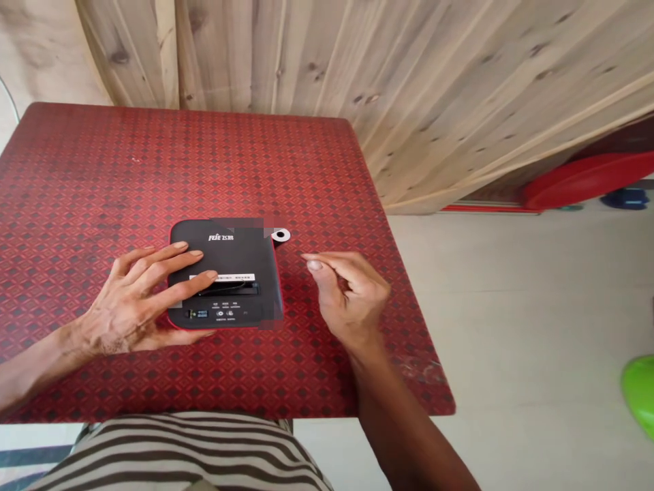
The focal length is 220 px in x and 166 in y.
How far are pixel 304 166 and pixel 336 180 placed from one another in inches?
2.89

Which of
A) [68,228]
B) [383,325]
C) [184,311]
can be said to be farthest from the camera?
[383,325]

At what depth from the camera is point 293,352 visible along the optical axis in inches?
12.64

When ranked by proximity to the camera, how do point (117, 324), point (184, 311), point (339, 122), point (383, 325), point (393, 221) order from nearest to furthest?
1. point (117, 324)
2. point (184, 311)
3. point (383, 325)
4. point (339, 122)
5. point (393, 221)

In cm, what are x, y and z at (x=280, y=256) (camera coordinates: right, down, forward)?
(-6.8, 2.5, 37.4)

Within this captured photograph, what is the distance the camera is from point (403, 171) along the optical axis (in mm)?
1165

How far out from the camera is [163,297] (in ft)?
0.511

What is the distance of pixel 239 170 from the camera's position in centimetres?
40.1

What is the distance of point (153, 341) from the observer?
16.7 centimetres

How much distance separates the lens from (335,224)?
0.452 m

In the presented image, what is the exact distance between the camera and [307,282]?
0.876ft

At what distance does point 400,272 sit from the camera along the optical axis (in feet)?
1.546

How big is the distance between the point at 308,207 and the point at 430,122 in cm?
70.4

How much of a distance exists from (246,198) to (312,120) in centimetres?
32.1

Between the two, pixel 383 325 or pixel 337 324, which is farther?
pixel 383 325

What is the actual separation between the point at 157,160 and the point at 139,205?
135mm

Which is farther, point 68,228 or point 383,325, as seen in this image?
point 383,325

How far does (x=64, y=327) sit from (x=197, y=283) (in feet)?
0.484

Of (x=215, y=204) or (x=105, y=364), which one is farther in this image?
(x=215, y=204)

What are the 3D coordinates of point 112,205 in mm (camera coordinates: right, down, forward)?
(-329, -92, 254)

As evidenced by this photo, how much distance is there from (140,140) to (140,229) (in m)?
0.259

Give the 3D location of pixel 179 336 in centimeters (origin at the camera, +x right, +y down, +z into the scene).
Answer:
(-13.4, 12.4, 18.4)

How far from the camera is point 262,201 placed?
0.397 meters
